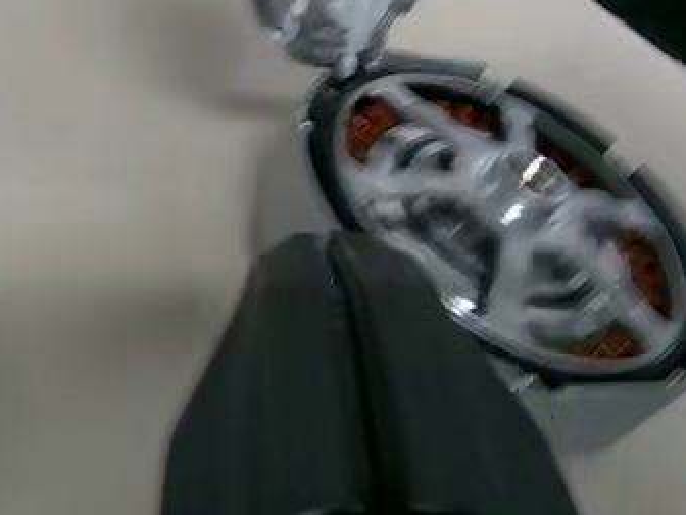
(1) Does the gap between the lens and the surface at (611,440) exceed 30 cm?
Solution: No.
(2) In the actual world, the motor housing at (513,242) is how far from the surface at (582,464)? Report lengths in centimeters. Digits only.
Solution: 4.5
(3) What is the depth value of the motor housing at (513,242)? Report lengths in centimeters. Digits only.
Solution: 15.9
(4) what depth is the surface at (652,233) at
Report lengths in centimeters. Digits only.
Solution: 17.8
(5) What depth would a depth sensor at the camera report for the surface at (619,229)? Report lengths in centimeters. Digits only.
Solution: 17.6
(6) quick q: the surface at (188,162) under 34 cm from the cam?
Solution: Yes.
(7) What is the Euclidean distance between the surface at (613,195) and the surface at (652,233)? Report lengths in centimeters. Digits only.
Solution: 1.2
(8) Need depth of the surface at (384,60) from the camera. Report lengths in centimeters. Digits only.
Solution: 17.9
